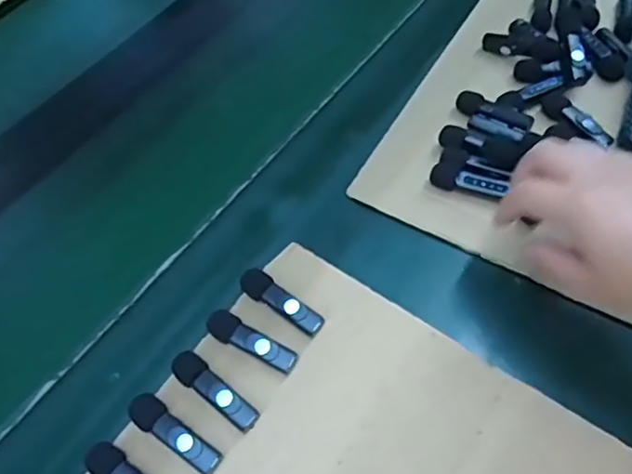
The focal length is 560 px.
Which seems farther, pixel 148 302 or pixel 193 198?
pixel 193 198

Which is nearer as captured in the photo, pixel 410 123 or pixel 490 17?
pixel 410 123

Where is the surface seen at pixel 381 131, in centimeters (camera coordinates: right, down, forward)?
(5.5, -8.8, 46.8)

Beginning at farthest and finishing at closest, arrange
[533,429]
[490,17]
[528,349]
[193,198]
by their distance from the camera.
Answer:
1. [490,17]
2. [193,198]
3. [528,349]
4. [533,429]

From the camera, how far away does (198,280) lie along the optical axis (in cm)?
41.4

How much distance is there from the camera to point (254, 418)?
0.34 meters

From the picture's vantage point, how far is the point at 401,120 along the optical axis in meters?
0.47

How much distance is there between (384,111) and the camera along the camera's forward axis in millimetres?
482

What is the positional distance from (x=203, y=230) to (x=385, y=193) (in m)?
0.14

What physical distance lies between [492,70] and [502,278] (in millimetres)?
204

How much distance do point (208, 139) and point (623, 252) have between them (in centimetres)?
33.8

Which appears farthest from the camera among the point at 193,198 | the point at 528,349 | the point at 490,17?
the point at 490,17

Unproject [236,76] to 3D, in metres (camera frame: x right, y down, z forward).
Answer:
(-0.075, -0.151, 0.527)

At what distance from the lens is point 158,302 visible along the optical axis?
0.41 m

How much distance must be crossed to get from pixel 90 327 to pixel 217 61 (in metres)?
0.29

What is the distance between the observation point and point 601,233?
29.7 cm

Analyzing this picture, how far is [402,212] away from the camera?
0.43 metres

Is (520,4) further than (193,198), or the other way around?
(520,4)

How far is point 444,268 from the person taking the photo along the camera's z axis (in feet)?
1.33

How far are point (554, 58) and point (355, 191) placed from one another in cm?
22.0

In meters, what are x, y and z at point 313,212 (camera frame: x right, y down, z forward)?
(-0.002, -0.019, 0.434)

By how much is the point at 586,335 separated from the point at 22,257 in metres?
0.40

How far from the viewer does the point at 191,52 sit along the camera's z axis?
56.1cm
